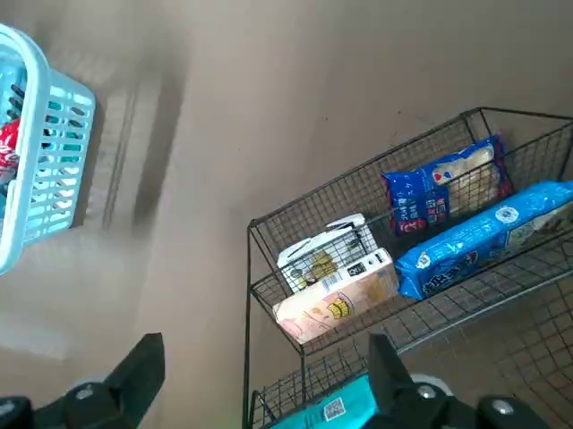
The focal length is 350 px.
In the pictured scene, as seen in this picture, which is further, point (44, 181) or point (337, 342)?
point (337, 342)

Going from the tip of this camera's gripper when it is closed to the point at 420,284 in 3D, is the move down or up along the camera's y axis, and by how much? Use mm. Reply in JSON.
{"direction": "down", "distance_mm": 27}

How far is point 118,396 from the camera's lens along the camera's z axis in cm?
10.3

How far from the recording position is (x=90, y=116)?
570 mm

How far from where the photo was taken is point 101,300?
630 millimetres

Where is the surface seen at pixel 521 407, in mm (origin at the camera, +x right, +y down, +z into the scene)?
(60, 49, 88)

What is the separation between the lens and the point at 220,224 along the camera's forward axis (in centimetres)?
60.2

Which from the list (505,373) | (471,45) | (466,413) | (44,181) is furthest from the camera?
(505,373)

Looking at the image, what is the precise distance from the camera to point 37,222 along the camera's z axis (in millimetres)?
503

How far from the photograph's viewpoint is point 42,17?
56.5cm

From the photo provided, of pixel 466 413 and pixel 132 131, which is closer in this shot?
pixel 466 413

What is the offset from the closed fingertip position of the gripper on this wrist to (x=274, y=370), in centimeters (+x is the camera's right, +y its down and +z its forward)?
(-1.6, 23.1, 48.3)

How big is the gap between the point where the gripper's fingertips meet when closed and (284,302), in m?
0.268

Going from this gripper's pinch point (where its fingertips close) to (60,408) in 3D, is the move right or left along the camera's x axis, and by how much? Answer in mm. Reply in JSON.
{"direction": "left", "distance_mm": 52}

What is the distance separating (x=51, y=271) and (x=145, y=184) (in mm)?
242

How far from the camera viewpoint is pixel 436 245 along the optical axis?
0.404 m

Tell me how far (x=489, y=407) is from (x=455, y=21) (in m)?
0.619

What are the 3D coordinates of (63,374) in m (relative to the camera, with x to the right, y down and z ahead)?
(-0.427, 0.303, 0.653)

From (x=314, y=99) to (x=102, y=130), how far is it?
14.30 inches

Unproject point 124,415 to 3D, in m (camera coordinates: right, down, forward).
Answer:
(-0.045, 0.056, 0.096)

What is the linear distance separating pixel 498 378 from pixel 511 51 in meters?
0.566

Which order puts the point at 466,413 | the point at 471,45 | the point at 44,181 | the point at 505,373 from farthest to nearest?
the point at 505,373, the point at 471,45, the point at 44,181, the point at 466,413

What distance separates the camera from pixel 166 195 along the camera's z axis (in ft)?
1.964

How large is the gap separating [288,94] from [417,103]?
0.211 m

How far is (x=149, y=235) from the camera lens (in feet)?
2.000

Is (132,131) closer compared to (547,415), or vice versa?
(132,131)

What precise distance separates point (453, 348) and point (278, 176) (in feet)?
1.441
